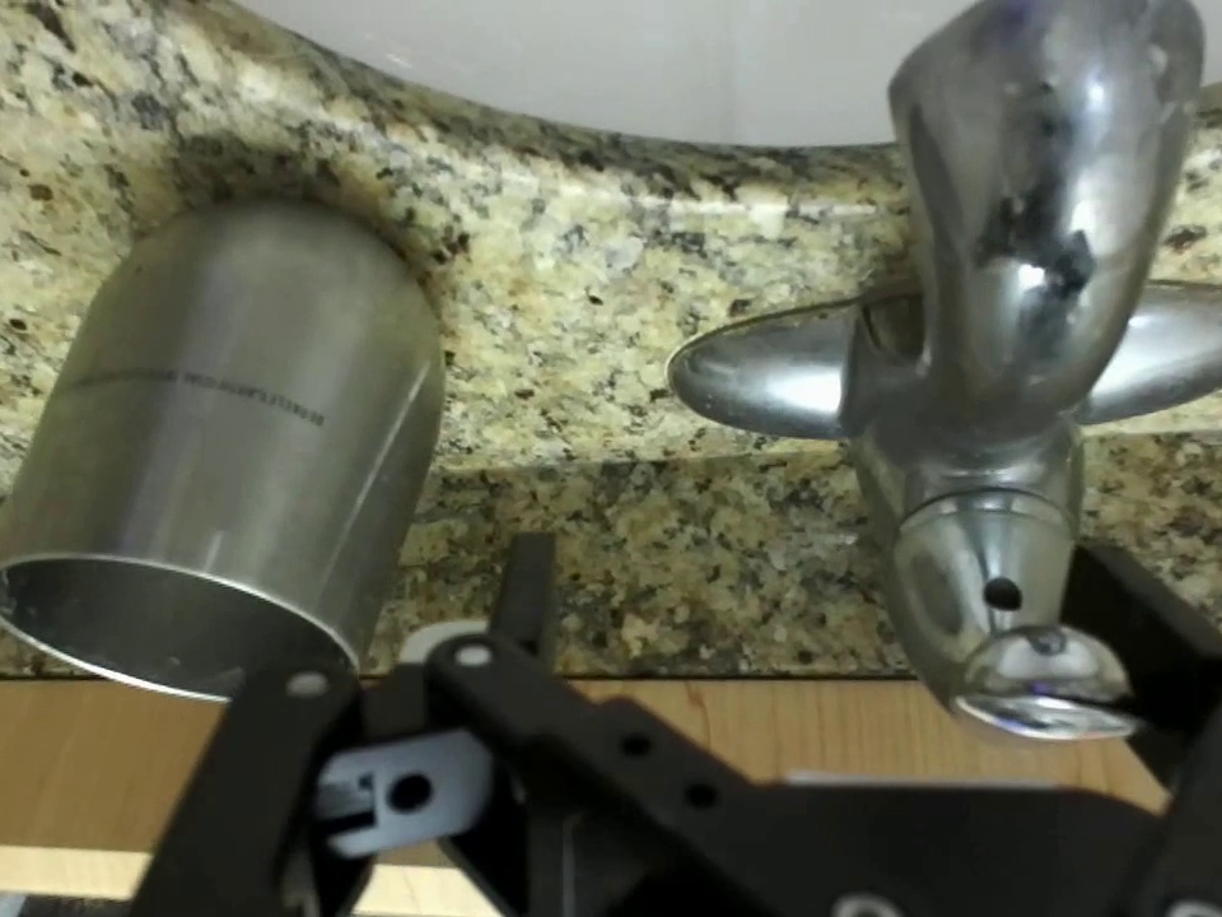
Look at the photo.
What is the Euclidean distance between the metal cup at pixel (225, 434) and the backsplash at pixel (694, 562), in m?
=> I get 0.151 m.
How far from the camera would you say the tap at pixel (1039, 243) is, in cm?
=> 13.3 cm, roughly.
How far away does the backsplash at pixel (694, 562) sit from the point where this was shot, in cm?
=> 29.3 cm.
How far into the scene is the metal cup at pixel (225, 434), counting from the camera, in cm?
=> Its depth is about 18.5 cm.
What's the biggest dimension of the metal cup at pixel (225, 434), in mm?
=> 125 mm, roughly.
